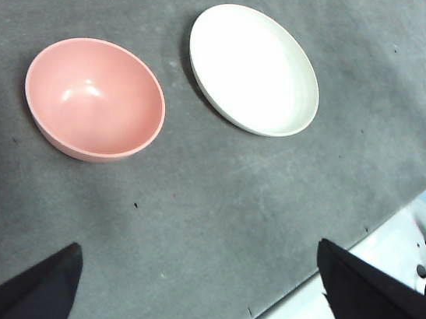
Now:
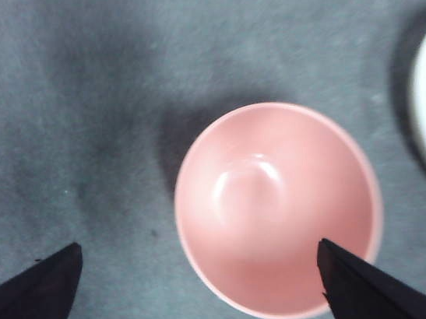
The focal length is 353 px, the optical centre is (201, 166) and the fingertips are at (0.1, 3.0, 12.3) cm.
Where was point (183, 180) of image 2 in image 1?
[30, 82]
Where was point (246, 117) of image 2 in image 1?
[76, 47]
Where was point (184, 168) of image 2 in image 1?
[29, 74]
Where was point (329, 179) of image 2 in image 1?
[139, 97]
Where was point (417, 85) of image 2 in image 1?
[190, 50]
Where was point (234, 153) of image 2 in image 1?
[70, 76]
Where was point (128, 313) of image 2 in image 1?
out of view
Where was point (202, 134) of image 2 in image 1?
[43, 52]
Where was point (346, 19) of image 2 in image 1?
[148, 16]
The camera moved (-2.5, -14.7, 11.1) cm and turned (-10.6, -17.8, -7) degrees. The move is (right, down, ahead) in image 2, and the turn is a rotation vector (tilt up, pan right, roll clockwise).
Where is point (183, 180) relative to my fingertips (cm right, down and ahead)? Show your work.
Same point in image 1: (30, 82)
Lens distortion: small
Corrected for the turn = (30, 82) rotated by (10.6, 17.8, 7) degrees = (159, 6)
Parallax in y = 6 − 180 = -174 px
Pixels from centre = 6 − 166 = -160 px
Depth = (focal length × move down − pixels from centre × move ahead) / parallax = (353 × (-14.7) − (-160) × 11.1) / (-174) = (-5189.1 − (-1776)) / (-174) = -3413.1 / (-174) = 19.6 cm
Right of the camera = (x − centre x) × depth / focal length = (183 − 201) × 19.6 / 353 = -1.0 cm
Down from the camera = (y − centre y) × depth / focal length = (180 − 166) × 19.6 / 353 = 0.8 cm
Offset = (right, down, depth) − fingertips = (-1.0, 0.8, 19.6) − (0.1, 3.0, 12.3) = (-1.1, -2.2, 7.3) cm
Between the fingers? no
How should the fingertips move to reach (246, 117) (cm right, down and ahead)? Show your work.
Same point in image 1: (76, 47)
Lens distortion: small
Corrected for the turn = (76, 47) rotated by (10.6, 17.8, 7) degrees = (205, -31)
Parallax in y = -31 − 117 = -148 px
Pixels from centre = -31 − 166 = -197 px
Depth = (focal length × move down − pixels from centre × move ahead) / parallax = (353 × (-14.7) − (-197) × 11.1) / (-148) = (-5189.1 − (-2186.7)) / (-148) = -3002.4 / (-148) = 20.3 cm
Right of the camera = (x − centre x) × depth / focal length = (246 − 201) × 20.3 / 353 = 2.6 cm
Down from the camera = (y − centre y) × depth / focal length = (117 − 166) × 20.3 / 353 = -2.8 cm
Offset = (right, down, depth) − fingertips = (2.6, -2.8, 20.3) − (0.1, 3.0, 12.3) = (2.5, -5.8, 8.0) cm
Between the fingers? no
